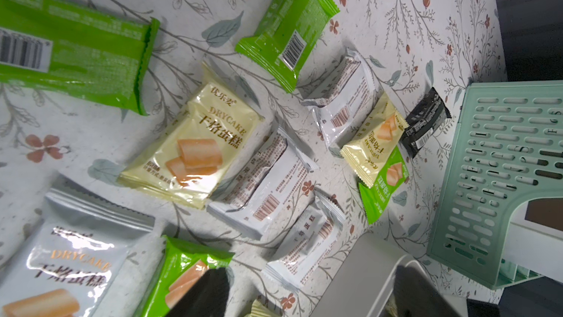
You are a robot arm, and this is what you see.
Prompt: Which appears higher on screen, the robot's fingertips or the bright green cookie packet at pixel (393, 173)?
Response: The bright green cookie packet at pixel (393, 173).

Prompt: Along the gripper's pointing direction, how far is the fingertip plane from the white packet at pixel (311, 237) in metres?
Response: About 0.100 meters.

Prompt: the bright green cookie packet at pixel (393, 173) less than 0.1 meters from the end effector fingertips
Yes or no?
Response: No.

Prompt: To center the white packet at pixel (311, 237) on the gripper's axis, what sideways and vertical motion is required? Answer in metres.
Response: Right: 0.004 meters; down: 0.087 meters.

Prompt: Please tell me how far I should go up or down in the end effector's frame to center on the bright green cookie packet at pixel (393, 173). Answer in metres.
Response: Down: 0.076 meters.

